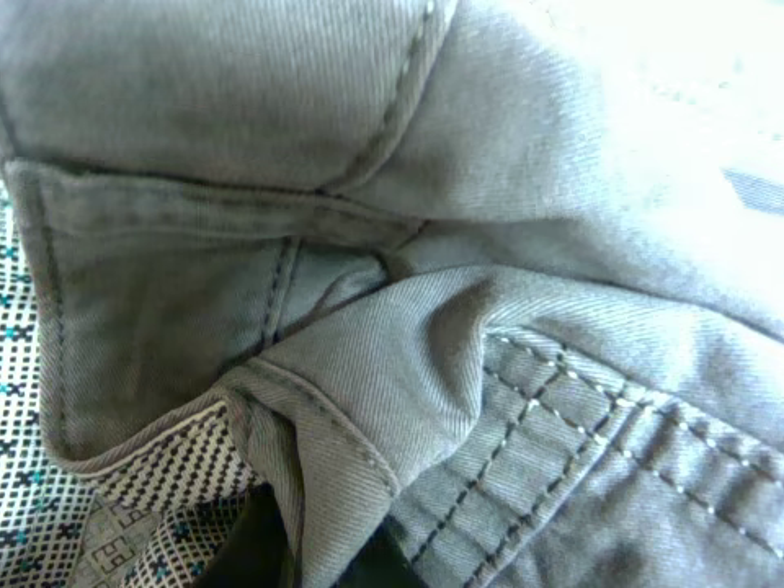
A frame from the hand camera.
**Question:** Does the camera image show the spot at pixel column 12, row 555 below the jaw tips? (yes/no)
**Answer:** yes

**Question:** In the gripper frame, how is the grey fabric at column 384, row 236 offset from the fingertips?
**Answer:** right 0.5 inches / up 1.6 inches / forward 0.6 inches

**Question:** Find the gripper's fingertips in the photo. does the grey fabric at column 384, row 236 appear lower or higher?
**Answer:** higher

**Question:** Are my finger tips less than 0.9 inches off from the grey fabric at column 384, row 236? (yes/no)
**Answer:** no

